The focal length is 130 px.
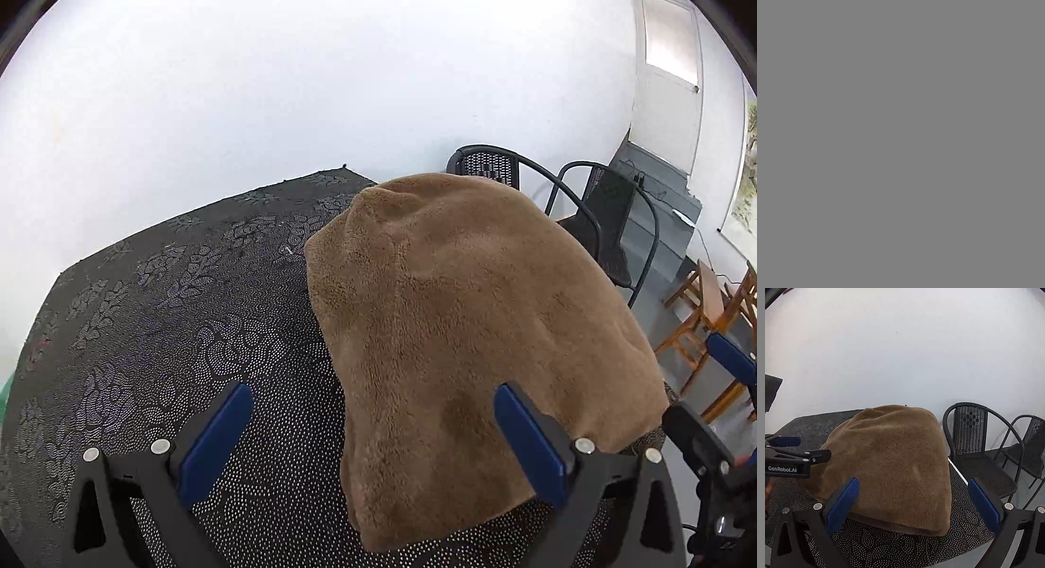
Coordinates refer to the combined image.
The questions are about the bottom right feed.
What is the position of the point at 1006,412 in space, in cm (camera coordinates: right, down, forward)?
(83.1, -14.4, 85.6)

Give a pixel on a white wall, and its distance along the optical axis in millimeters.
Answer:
(911, 353), 651 millimeters

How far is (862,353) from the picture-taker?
2.004ft

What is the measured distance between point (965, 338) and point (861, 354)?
2.023 ft

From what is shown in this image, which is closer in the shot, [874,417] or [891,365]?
[874,417]

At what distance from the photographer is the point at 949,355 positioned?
67.0 cm

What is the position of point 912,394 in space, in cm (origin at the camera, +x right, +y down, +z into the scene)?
(4.1, -19.7, 76.3)

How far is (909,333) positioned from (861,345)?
268 mm

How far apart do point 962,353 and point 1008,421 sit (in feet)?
2.34

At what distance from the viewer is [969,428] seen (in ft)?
2.61

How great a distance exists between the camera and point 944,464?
18.1 cm

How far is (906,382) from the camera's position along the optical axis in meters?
0.72

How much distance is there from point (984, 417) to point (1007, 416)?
34.7cm

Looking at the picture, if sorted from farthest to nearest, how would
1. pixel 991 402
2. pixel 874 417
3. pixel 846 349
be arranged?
pixel 991 402, pixel 846 349, pixel 874 417

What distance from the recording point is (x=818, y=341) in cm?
52.1

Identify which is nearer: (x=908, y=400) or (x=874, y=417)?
(x=874, y=417)

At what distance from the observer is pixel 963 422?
0.79 meters

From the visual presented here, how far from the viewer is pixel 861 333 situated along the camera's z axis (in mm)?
557
